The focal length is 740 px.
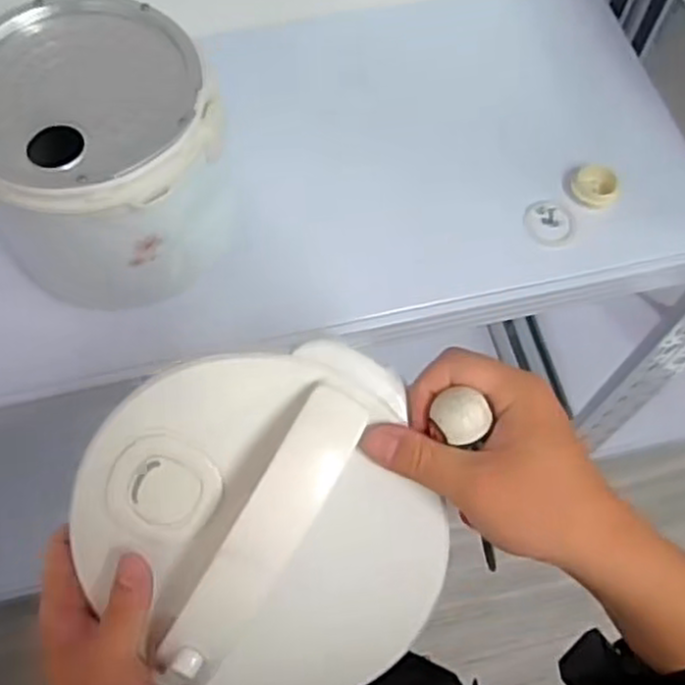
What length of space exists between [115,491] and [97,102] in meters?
0.318

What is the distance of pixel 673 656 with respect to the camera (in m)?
0.360

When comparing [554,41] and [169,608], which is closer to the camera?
[169,608]

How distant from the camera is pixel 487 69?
2.777 ft

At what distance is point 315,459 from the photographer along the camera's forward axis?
365 millimetres

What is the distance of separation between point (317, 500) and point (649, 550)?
16.6 cm

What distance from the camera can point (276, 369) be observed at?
1.246 ft

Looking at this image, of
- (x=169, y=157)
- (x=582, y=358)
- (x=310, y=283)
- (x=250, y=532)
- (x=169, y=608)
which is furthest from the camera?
(x=582, y=358)

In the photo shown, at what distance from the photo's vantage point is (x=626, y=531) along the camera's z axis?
1.191 feet

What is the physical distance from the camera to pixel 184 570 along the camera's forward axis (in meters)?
0.397

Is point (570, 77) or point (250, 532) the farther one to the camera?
point (570, 77)

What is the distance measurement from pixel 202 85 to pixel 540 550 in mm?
420

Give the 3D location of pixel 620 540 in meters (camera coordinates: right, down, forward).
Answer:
(0.137, 0.097, 0.361)

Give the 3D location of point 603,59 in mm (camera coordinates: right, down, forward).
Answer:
(297, -323, 849)

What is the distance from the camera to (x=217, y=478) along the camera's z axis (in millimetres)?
386

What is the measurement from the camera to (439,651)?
1.369m

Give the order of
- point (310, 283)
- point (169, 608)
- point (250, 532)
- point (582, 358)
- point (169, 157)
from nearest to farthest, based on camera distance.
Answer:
point (250, 532)
point (169, 608)
point (169, 157)
point (310, 283)
point (582, 358)

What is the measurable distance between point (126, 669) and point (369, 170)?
23.43 inches

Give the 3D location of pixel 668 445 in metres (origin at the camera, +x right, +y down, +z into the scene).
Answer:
(0.809, 0.254, 1.821)

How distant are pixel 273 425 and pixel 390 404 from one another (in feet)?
0.203

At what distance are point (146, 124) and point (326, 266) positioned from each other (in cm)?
30.7

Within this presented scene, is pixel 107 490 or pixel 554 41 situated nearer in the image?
pixel 107 490

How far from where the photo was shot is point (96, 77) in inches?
22.48
